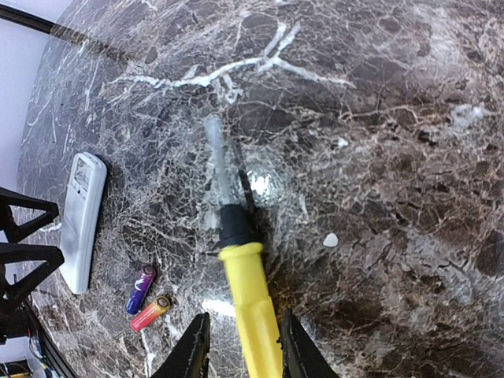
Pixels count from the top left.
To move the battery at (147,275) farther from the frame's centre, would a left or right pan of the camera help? right
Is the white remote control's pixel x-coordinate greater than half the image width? no
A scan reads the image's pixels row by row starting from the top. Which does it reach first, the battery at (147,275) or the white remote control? the white remote control
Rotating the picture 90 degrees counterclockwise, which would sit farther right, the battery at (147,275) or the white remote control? the battery
